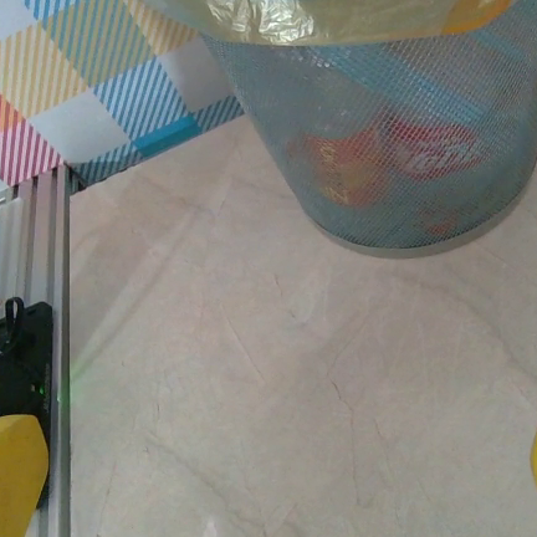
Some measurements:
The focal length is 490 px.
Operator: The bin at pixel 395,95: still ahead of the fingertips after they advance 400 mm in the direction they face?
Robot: No
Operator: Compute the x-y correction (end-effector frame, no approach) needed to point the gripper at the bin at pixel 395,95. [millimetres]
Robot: Right: 58 mm, up: 36 mm
